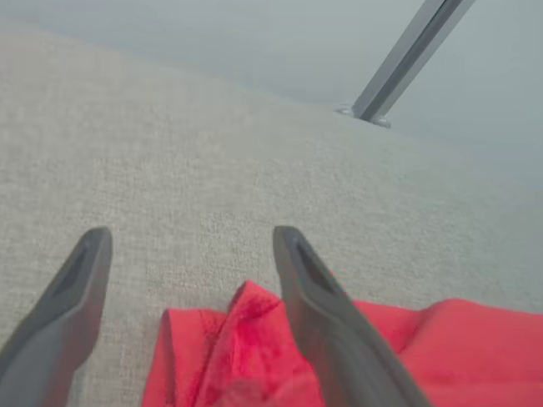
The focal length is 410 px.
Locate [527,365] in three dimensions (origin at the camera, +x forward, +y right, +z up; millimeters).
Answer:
(196, 113, -72)

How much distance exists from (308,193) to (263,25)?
411mm

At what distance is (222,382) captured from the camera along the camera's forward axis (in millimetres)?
137

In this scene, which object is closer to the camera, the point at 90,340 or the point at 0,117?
the point at 90,340

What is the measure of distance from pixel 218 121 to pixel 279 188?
2.77 inches

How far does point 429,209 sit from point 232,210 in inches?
6.20

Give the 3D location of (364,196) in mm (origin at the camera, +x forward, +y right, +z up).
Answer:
(286, 61, 5)

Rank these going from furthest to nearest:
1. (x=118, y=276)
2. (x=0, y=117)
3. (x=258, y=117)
1. (x=258, y=117)
2. (x=0, y=117)
3. (x=118, y=276)

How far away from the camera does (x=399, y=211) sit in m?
0.289

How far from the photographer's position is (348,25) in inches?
24.39

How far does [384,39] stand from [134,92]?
1.616ft

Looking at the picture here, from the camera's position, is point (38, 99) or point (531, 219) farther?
point (531, 219)

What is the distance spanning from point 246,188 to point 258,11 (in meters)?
0.422

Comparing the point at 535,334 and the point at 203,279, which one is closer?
the point at 203,279

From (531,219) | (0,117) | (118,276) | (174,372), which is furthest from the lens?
(531,219)

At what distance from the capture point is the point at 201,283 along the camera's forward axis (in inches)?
7.04

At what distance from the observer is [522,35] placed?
2.258 feet

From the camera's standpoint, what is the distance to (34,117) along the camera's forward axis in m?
0.209

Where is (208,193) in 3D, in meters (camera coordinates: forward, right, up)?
(0.223, -0.035, 0.006)

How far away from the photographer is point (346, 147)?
1.076ft

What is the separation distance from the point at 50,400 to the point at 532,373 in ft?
0.678

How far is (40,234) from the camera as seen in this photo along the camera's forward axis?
0.159 metres

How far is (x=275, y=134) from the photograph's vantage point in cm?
29.9
